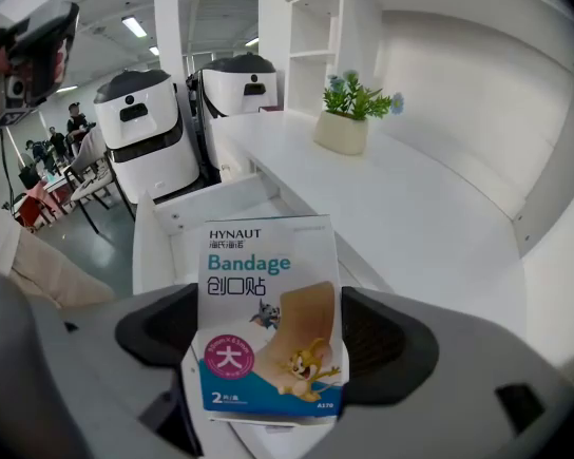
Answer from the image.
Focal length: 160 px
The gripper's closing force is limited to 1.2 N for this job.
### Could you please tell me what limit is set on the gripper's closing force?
The gripper's closing force is limited to 1.2 N.

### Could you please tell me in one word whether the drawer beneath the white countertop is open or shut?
Open

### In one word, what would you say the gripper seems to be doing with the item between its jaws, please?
Holding

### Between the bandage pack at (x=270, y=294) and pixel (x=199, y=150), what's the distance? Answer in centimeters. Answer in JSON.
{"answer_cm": 174.5}

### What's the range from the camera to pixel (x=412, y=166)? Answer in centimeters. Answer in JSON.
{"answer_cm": 34.3}

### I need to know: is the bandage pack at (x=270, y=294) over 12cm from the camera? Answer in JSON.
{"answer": false}

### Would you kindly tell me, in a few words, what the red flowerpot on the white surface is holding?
The pot is cream, holding a flowering plant.

